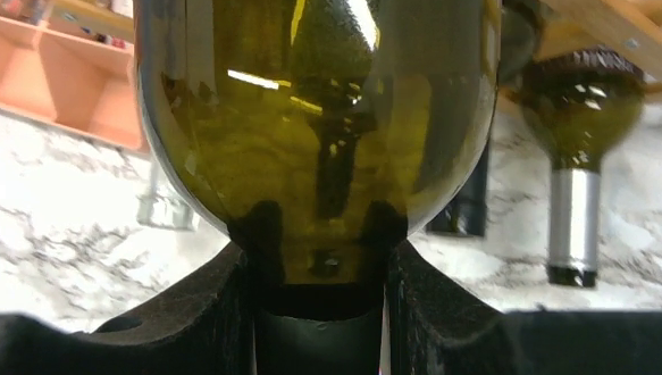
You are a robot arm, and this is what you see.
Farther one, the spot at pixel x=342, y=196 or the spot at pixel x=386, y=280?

The spot at pixel x=386, y=280.

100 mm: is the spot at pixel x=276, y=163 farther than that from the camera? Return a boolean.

False

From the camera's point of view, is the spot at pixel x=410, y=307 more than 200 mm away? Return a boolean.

False

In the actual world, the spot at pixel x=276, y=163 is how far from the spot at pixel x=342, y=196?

Approximately 13 mm.

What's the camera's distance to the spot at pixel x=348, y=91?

Approximately 77 mm.

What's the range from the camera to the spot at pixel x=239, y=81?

Approximately 78 mm.

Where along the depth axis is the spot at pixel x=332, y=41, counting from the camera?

Approximately 74 mm.

